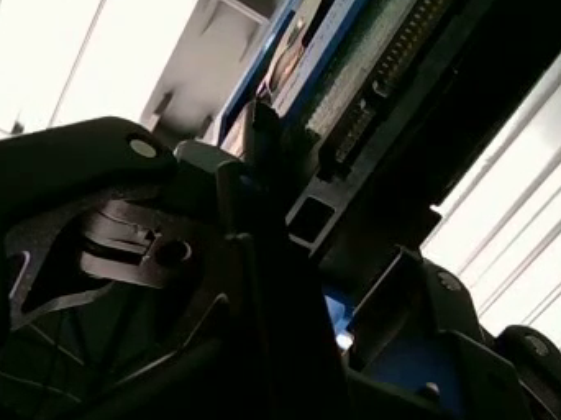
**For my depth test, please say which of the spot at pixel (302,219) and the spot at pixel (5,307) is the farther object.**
Probably the spot at pixel (302,219).

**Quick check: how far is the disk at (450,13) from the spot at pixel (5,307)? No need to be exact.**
That's roughly 90 mm.

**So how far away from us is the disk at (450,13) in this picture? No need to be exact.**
Roughly 119 mm from the viewpoint.

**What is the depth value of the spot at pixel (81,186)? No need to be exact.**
It's roughly 96 mm from the lens.

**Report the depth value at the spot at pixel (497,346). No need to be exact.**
122 mm or so.

